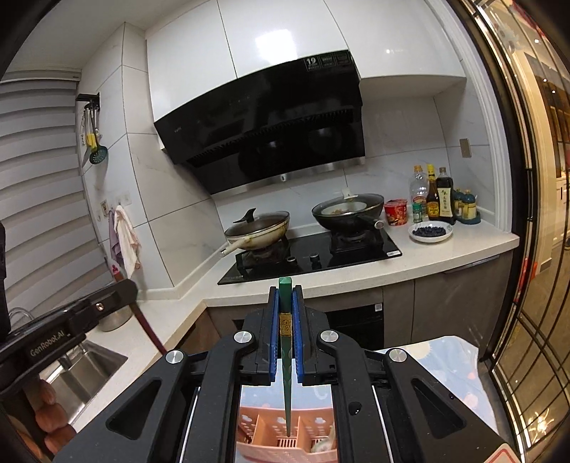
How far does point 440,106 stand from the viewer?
0.831 m

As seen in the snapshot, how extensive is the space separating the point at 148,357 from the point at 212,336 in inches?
13.69

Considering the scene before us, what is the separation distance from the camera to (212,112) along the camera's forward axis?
76.2 centimetres

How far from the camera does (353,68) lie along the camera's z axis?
607 mm

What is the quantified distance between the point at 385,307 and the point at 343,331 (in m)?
0.187

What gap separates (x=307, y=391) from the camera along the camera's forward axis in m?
0.391

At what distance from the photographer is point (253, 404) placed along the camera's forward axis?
1.255ft

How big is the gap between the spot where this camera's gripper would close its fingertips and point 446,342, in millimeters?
498

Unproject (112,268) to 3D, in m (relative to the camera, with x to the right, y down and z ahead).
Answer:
(-0.922, 0.156, 0.899)

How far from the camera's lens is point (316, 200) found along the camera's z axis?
1202mm

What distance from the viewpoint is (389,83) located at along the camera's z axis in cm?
67.9

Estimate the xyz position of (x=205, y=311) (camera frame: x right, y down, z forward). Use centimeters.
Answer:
(-33.2, 29.4, 82.5)

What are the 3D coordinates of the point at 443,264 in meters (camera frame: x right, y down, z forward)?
(0.525, 0.083, 0.599)

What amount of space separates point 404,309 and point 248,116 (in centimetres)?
94.7

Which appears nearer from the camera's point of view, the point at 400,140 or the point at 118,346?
the point at 118,346

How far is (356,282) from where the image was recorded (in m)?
0.678

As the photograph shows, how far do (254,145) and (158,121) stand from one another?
0.490m

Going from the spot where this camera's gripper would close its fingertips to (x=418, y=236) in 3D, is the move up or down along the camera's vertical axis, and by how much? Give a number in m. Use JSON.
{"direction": "up", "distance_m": 0.047}

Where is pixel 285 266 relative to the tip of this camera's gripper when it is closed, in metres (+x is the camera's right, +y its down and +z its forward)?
(-0.005, 0.075, 0.782)

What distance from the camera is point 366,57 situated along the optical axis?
1.899 feet

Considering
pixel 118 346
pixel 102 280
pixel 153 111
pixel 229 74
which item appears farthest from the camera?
pixel 102 280

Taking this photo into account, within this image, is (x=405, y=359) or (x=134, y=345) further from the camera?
(x=134, y=345)

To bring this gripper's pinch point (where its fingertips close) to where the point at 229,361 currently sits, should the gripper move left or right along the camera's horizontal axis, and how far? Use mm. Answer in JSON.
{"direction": "left", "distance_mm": 20}

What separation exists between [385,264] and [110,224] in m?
1.155

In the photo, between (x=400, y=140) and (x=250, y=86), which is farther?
(x=400, y=140)

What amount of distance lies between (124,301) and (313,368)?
0.137 metres

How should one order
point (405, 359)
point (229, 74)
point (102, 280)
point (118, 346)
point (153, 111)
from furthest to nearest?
point (102, 280) > point (153, 111) > point (229, 74) > point (118, 346) > point (405, 359)
